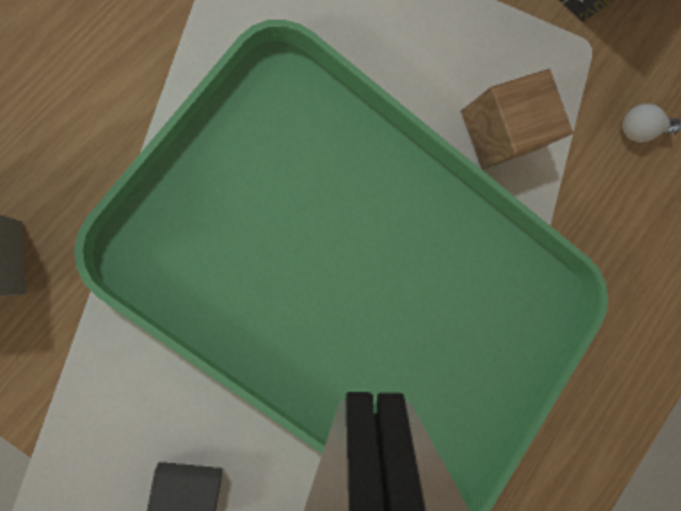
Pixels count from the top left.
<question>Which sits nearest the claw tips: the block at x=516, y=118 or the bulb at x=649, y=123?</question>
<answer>block</answer>
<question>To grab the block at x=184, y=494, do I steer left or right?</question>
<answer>left</answer>
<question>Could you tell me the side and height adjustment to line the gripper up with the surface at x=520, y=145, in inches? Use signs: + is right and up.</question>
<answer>(4.2, 0.5)</answer>
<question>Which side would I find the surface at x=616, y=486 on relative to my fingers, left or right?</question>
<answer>right</answer>
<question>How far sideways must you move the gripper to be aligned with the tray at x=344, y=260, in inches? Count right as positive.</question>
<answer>-0.1</answer>
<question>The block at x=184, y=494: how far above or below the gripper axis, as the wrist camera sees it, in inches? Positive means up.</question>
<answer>-6.4</answer>
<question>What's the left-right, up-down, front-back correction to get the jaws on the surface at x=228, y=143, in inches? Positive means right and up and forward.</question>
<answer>(-3.0, 0.5, 9.0)</answer>
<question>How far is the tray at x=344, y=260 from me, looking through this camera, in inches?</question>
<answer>12.5</answer>
